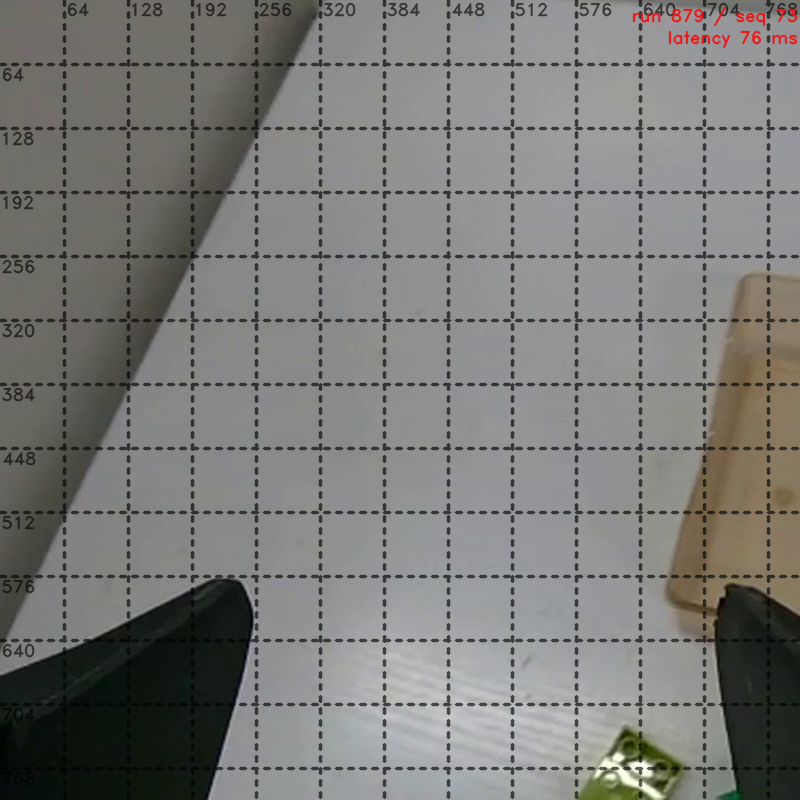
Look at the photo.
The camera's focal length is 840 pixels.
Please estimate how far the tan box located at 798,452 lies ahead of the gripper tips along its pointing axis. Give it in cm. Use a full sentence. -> The along-axis distance from the fingertips to the tan box located at 798,452 works out to 20.5 cm.
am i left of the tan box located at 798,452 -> Yes.
